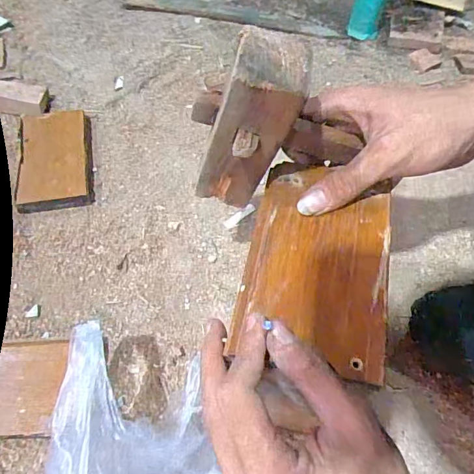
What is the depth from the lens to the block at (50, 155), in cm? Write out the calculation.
Opposite edges: (55, 111), (55, 209)
True size across the line of sight ≈ 11.5 cm
Apparent size = 209 - 111 = 98 px
Focal length ≈ 430 px
Distance from the camera = focal length · true size / apparent size = 430 · 11.5 / 98 = 50.5 cm
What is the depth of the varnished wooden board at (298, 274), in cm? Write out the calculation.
Opposite edges: (386, 193), (344, 379)
True size across the line of sight ≈ 11.9 cm
Apparent size = √((386 - 344)² + (379 - 193)²) = 191 px
Distance from the camera = focal length · true size / apparent size = 430 · 11.9 / 191 = 26.8 cm
